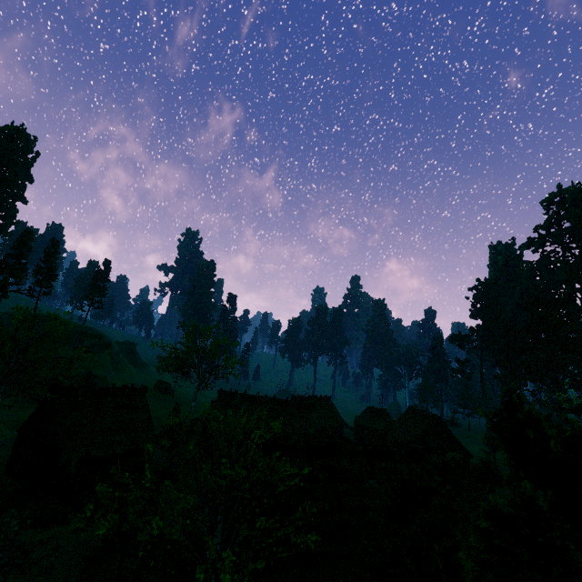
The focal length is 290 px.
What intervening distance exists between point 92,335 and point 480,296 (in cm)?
8907

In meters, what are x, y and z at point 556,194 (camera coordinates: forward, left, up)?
(72.81, -66.33, 24.23)

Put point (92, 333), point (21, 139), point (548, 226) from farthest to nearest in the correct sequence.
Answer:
point (548, 226), point (21, 139), point (92, 333)

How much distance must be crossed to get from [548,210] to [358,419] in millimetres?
70820

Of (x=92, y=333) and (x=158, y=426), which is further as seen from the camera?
(x=92, y=333)

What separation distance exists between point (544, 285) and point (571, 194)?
22.8 meters

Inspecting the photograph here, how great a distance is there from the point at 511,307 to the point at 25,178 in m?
124

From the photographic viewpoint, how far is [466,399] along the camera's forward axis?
232ft

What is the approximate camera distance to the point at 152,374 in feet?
254

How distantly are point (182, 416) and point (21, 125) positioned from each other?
73210 millimetres

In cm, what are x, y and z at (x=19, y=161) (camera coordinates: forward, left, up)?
(6675, 6227, 2972)

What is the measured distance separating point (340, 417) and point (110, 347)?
2090 inches

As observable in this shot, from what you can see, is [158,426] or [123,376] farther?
[123,376]

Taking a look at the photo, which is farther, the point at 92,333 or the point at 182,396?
the point at 182,396

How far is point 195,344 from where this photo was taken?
44.5 meters

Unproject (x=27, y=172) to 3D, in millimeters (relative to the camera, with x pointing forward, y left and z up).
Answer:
(68875, 62310, 28088)

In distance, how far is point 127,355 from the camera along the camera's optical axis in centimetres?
7231

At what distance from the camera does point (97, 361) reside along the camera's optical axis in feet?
200

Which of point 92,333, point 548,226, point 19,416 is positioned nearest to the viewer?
point 19,416

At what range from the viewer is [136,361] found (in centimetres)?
7619

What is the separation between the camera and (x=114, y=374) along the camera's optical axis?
203 ft

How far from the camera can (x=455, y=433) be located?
6994cm

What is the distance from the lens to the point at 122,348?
236ft
